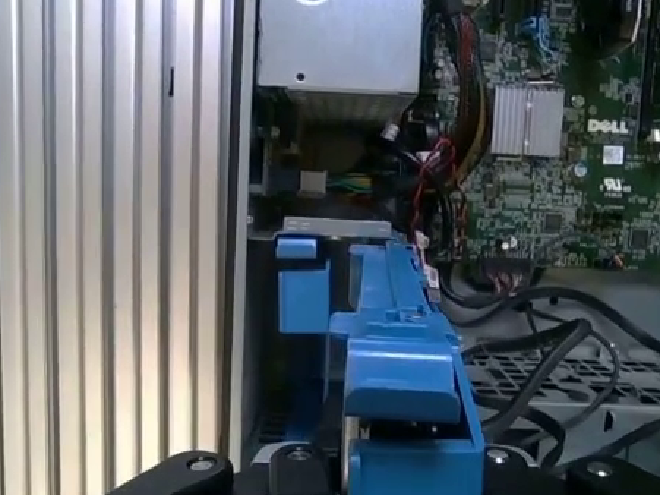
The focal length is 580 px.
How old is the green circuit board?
Can't tell from the photo.
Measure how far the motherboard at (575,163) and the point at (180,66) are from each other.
It comes to 267 millimetres.
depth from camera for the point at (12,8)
Depth: 379 millimetres.
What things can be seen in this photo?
A green Dell circuit board, blue plastic parts, cables, a metal box, a ridged metallic surface and black gripper parts.
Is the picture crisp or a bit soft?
A bit soft and grainy.
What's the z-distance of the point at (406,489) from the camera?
Maybe 102 millimetres.
